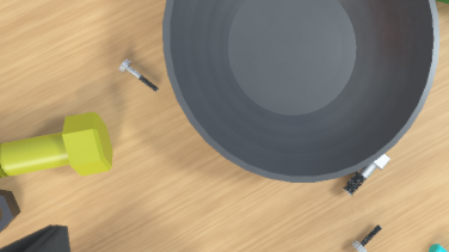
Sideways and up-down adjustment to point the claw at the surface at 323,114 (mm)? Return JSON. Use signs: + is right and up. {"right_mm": 24, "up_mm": 7}
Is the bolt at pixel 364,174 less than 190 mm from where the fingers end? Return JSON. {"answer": true}
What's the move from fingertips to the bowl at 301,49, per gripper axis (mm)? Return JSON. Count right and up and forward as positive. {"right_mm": 13, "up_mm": 40, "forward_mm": 132}
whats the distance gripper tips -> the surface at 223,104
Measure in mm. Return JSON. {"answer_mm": 114}
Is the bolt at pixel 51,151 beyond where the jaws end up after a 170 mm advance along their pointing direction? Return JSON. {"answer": false}
